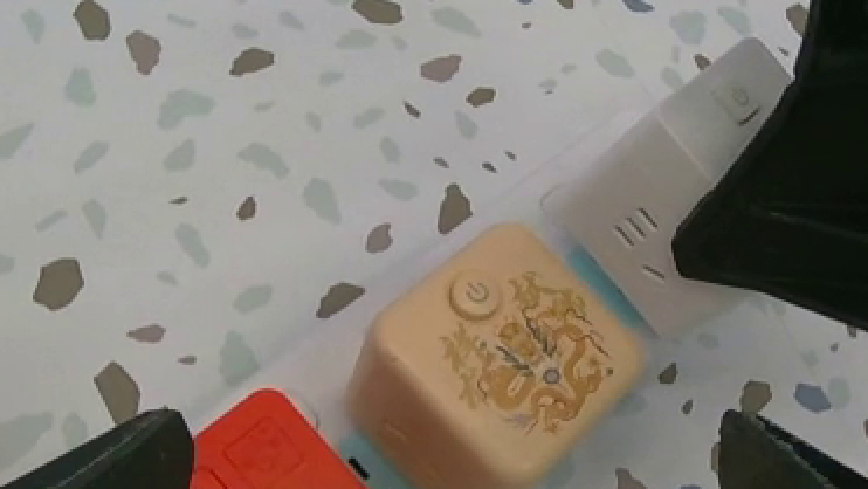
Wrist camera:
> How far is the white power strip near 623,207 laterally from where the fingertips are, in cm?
Right 4.4 centimeters
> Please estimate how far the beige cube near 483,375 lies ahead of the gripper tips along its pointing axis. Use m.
Roughly 0.051 meters
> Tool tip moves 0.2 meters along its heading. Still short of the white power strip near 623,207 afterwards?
No
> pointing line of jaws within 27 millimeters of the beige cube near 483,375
No
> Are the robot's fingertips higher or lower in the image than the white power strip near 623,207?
Lower
